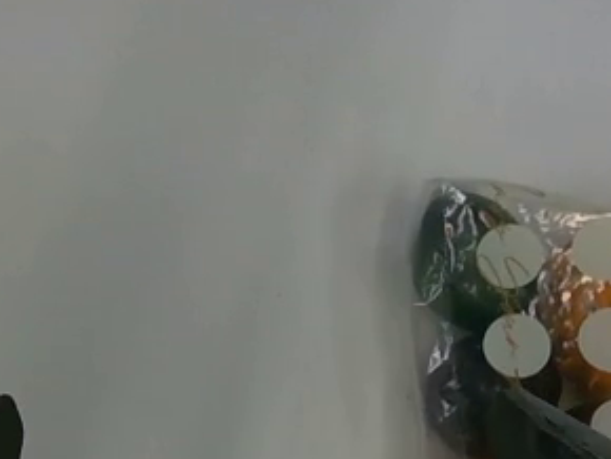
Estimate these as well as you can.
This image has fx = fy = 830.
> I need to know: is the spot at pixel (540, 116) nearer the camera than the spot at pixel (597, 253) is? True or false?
false
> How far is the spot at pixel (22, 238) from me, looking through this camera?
40.7 cm
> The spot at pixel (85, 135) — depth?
43.4 cm
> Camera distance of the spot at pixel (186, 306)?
41.7 cm
